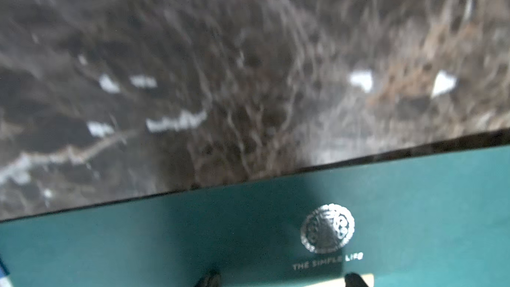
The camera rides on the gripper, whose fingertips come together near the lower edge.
**Question:** With respect to the gripper, is the pale-stickered green envelope at (465, 216) located on the left or on the right?
**Answer:** right

**Question:** tcp to the pale-stickered green envelope at (465, 216) along the approach axis, how far
No need to be exact.
**Answer:** 14 mm

**Question:** How far should the fingers shift up or down, in the wrist frame, to be in line with the pale-stickered green envelope at (465, 216)? No need to be exact.
**Answer:** up by 19 mm

